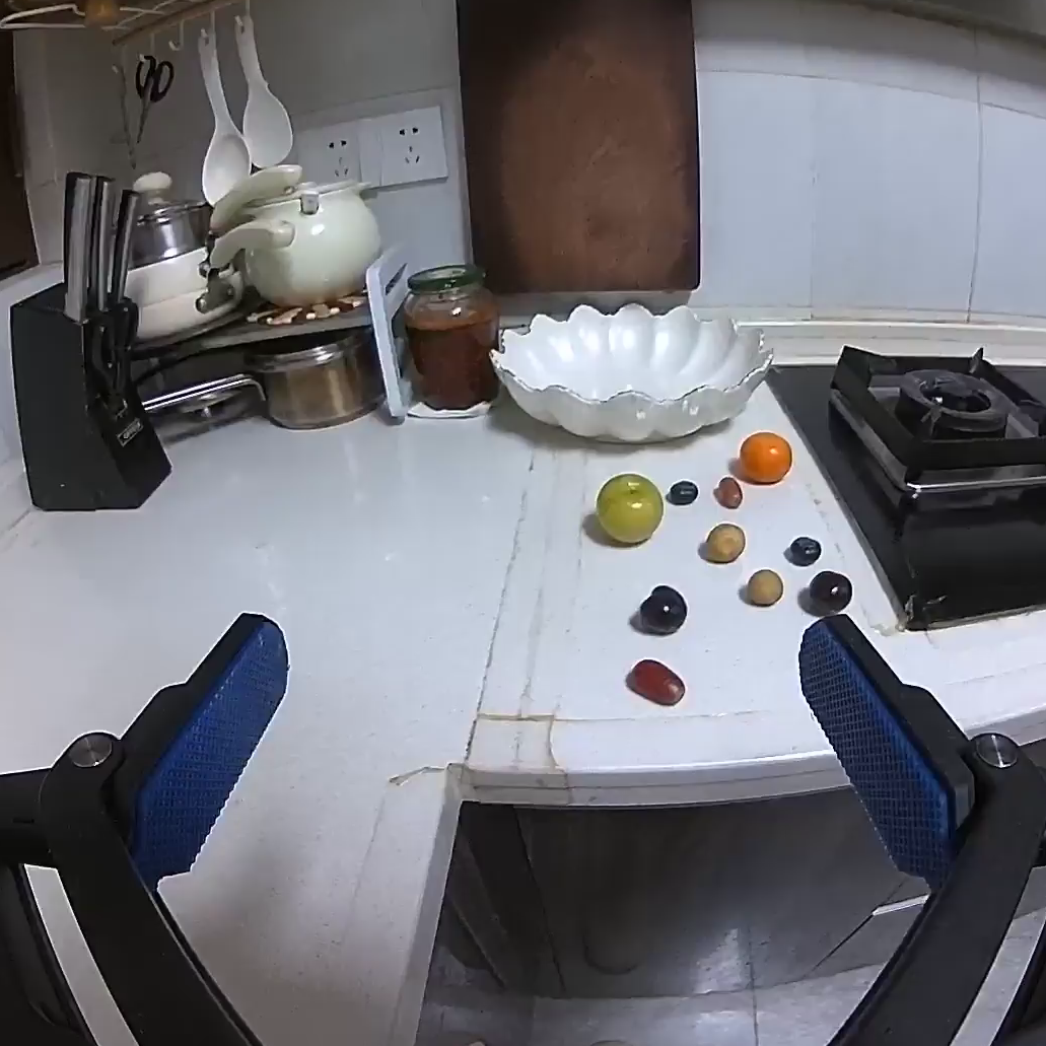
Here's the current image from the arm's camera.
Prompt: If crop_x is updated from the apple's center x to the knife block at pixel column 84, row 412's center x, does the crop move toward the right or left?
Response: left

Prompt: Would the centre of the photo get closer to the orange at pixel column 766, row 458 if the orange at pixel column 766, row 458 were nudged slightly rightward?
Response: no

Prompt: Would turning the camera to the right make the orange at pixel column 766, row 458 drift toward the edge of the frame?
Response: no

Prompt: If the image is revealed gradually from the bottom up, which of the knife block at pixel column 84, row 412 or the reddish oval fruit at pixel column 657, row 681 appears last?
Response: the knife block

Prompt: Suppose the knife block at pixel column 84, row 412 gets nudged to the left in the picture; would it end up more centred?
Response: no

